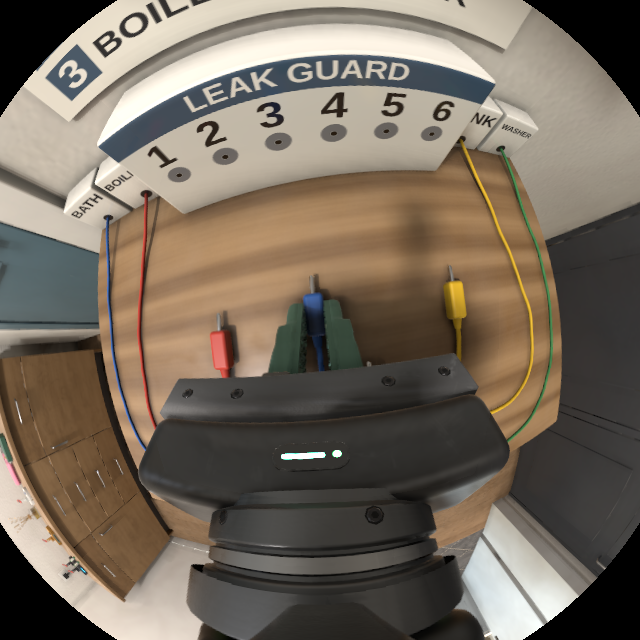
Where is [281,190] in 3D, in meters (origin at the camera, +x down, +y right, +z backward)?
(-0.112, -0.033, -0.174)

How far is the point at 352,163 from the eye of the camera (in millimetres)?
156

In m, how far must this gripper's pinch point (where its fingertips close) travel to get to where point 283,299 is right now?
0.028

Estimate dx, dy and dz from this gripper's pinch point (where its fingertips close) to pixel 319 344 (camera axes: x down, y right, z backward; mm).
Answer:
(22, 3, 3)

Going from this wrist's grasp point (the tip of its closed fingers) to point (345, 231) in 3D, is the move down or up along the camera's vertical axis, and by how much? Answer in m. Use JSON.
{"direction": "up", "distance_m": 0.066}

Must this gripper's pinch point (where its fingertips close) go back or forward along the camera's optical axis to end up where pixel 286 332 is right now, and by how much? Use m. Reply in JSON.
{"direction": "back", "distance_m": 0.039}

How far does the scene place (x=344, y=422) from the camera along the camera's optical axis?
0.058 meters

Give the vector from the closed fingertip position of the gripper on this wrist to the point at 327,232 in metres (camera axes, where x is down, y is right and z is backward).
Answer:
(-0.065, 0.010, -0.009)

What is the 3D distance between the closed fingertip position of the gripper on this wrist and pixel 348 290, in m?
0.032

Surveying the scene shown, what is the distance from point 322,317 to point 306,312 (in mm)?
12

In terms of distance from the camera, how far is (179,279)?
0.175 m

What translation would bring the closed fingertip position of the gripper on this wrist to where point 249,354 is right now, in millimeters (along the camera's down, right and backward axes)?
(32, -52, -8)

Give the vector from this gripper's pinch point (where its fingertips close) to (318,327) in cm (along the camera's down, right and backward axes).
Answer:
(1.0, 0.3, 0.7)

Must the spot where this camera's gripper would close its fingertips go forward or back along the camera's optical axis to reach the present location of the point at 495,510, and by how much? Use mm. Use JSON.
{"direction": "forward", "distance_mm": 691}

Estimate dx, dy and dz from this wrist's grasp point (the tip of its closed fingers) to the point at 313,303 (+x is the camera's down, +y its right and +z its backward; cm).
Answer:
(-0.7, -0.1, 0.7)

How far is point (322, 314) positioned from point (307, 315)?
1.0 cm

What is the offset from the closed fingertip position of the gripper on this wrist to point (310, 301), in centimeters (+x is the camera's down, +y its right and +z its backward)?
(-0.8, -0.3, 0.7)

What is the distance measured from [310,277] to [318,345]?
49 mm

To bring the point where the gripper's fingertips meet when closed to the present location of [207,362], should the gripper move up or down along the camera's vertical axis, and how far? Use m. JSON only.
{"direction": "down", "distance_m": 0.040}

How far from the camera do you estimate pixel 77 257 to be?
21.9cm
